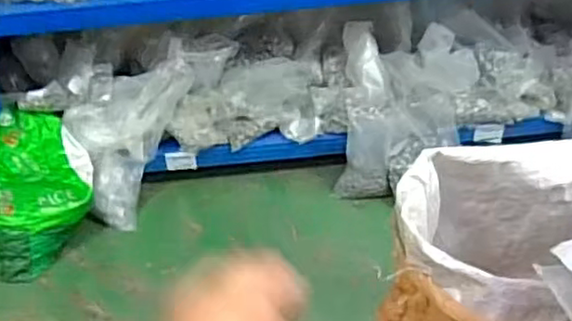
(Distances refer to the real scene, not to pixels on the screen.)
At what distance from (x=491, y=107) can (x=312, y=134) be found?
1.675ft

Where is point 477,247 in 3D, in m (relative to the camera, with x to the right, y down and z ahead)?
(0.192, 0.088, 0.686)

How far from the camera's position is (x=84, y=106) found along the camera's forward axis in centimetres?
177.5

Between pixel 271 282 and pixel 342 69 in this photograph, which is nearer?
pixel 271 282

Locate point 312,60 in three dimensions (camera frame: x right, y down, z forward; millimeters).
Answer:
(74, -288, 1931)

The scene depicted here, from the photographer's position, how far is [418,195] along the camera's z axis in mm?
567

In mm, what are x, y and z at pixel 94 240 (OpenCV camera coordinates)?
(-510, 214, 1721)

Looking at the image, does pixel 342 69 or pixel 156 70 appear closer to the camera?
pixel 156 70

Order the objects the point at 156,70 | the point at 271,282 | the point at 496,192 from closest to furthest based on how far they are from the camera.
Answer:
the point at 271,282 < the point at 496,192 < the point at 156,70

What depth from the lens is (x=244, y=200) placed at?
1831mm

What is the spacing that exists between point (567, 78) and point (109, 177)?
1297mm

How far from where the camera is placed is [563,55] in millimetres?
2017

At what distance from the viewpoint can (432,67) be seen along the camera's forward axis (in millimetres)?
1843

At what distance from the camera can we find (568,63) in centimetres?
198.7

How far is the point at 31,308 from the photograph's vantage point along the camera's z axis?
1.49m

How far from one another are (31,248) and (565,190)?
4.319 feet

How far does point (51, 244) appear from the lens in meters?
1.60

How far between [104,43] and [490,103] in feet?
3.63

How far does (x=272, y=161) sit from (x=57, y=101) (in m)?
0.62

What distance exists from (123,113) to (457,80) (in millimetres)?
915

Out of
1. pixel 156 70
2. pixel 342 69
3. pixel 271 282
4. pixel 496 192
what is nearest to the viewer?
pixel 271 282

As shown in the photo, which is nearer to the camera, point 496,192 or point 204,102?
point 496,192

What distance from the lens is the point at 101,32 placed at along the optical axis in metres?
1.86
